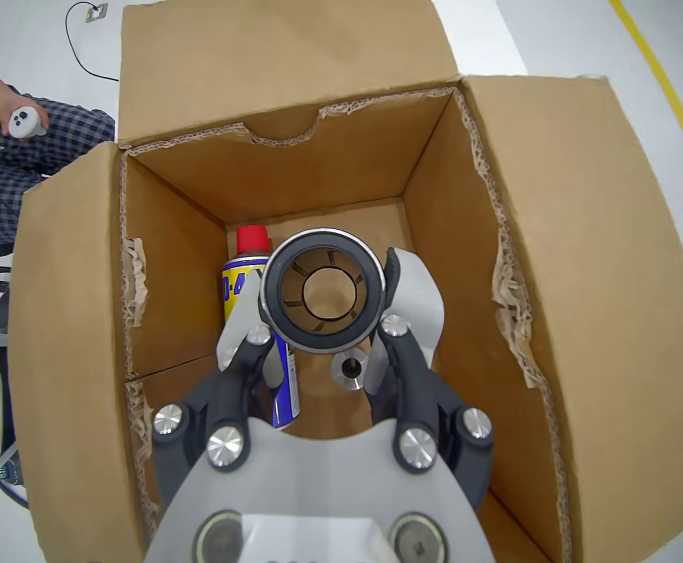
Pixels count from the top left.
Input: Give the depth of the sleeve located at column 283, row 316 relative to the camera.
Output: About 9.7 cm from the camera.
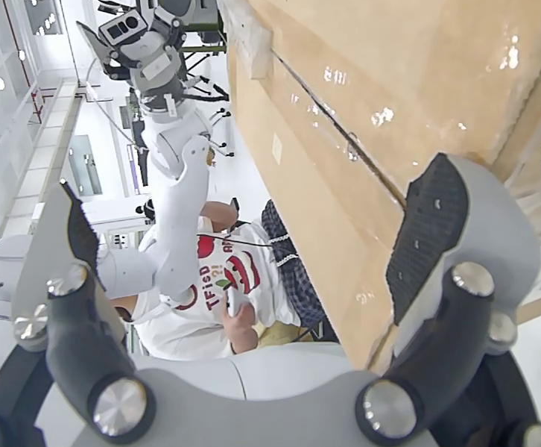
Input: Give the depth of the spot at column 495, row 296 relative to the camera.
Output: About 7.9 cm from the camera.
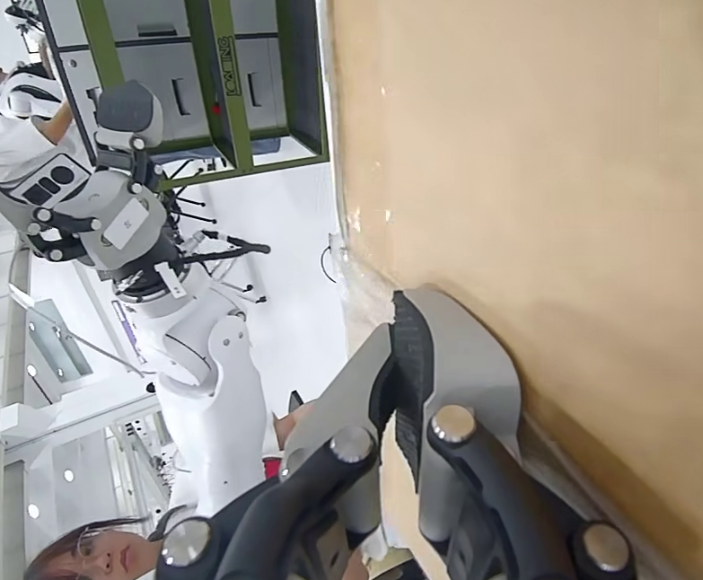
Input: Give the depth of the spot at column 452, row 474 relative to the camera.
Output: About 7.9 cm from the camera.
